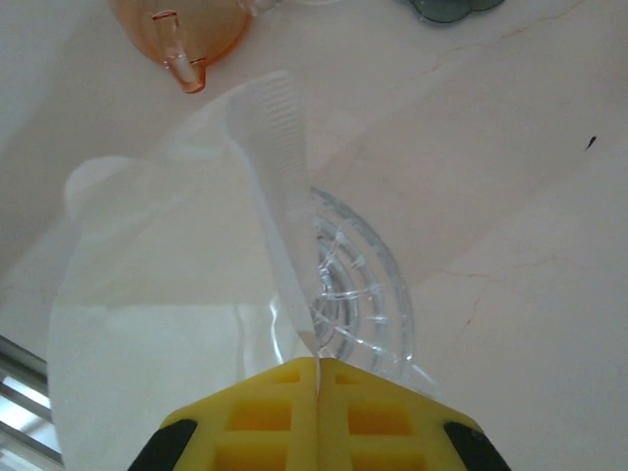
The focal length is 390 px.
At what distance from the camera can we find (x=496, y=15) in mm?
283

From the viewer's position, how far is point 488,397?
0.293 meters

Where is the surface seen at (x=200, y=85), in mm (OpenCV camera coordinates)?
(-75, -99, 259)

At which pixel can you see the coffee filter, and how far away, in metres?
[186, 308], 0.249 metres

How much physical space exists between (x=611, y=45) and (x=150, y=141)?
13.64 inches

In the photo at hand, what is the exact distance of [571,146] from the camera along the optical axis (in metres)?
0.281

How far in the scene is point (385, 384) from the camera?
0.076 metres

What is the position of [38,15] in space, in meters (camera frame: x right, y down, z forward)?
(-0.222, -0.177, 0.315)

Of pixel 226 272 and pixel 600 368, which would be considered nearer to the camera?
pixel 226 272

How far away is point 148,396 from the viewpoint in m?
0.246

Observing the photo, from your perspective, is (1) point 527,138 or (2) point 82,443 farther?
(1) point 527,138

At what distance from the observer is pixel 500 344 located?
0.291m

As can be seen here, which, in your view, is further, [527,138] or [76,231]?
[76,231]

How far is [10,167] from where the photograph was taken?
322 millimetres

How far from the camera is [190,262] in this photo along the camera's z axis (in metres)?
0.252

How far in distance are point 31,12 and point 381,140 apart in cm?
29.9

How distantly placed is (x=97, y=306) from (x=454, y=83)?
289 millimetres

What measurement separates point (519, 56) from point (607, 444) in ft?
0.952

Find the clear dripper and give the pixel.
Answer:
(361, 287)
